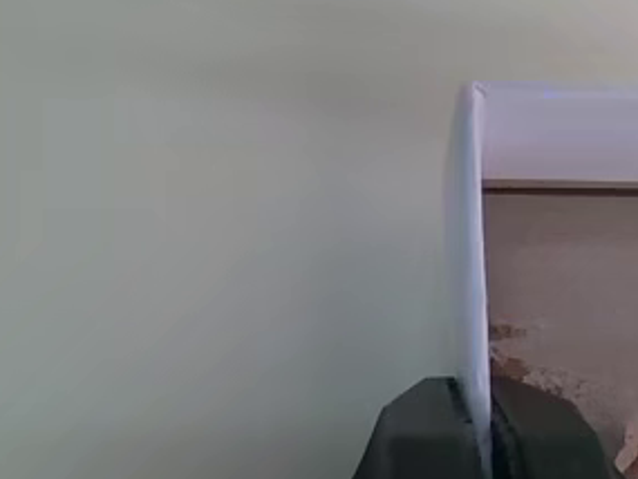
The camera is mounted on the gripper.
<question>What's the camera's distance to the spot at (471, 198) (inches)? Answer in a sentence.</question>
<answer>The camera is separated from the spot at (471, 198) by 3.7 inches.</answer>
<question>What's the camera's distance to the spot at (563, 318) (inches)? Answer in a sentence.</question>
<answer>The camera is separated from the spot at (563, 318) by 4.3 inches.</answer>
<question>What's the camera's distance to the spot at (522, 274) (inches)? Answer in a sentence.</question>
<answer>The camera is separated from the spot at (522, 274) by 4.4 inches.</answer>
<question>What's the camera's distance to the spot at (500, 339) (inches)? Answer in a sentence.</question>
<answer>The camera is separated from the spot at (500, 339) by 4.2 inches.</answer>
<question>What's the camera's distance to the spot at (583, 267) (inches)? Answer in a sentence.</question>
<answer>The camera is separated from the spot at (583, 267) by 4.4 inches.</answer>
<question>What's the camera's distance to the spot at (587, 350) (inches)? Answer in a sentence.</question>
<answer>The camera is separated from the spot at (587, 350) by 4.2 inches.</answer>
